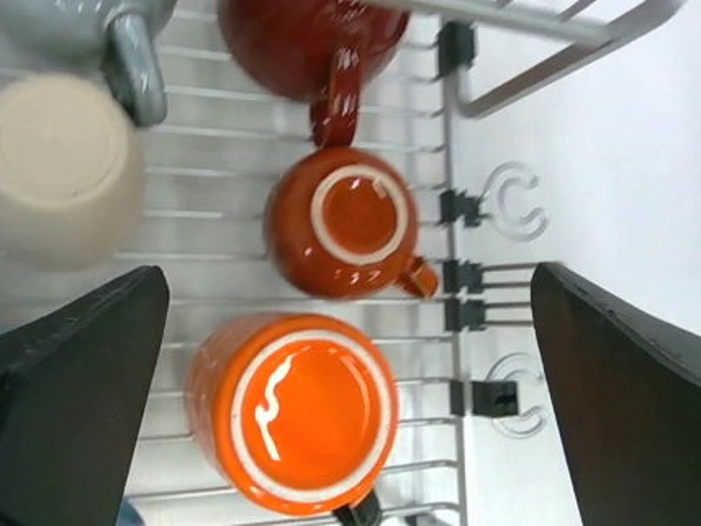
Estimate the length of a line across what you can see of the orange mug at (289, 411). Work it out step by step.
Real size ≈ 7.8 cm
Edges: (272, 508), (307, 315)
Size in pixels = √((307 − 272)² + (508 − 315)²) = 196 px
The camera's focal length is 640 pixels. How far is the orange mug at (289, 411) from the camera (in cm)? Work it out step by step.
Depth = focal length × real size ÷ size in pixels = 640 × 7.8 ÷ 196 = 25.5 cm
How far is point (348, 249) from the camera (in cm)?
31.2
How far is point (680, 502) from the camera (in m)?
0.082
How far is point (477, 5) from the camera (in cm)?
24.0
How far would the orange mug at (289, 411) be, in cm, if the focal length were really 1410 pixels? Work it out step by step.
Depth = focal length × real size ÷ size in pixels = 1410 × 7.8 ÷ 196 = 56.1 cm
